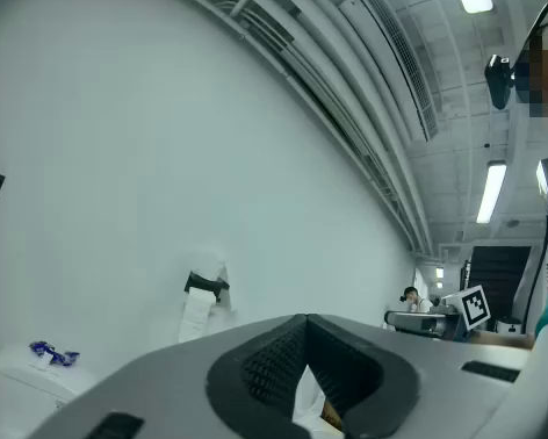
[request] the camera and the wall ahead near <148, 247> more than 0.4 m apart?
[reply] Yes.
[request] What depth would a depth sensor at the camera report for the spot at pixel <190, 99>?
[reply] Roughly 0.807 m.
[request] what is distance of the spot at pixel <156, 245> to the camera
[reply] About 0.695 m from the camera.
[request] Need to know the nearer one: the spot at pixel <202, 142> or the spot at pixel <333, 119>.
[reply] The closer one is the spot at pixel <202, 142>.
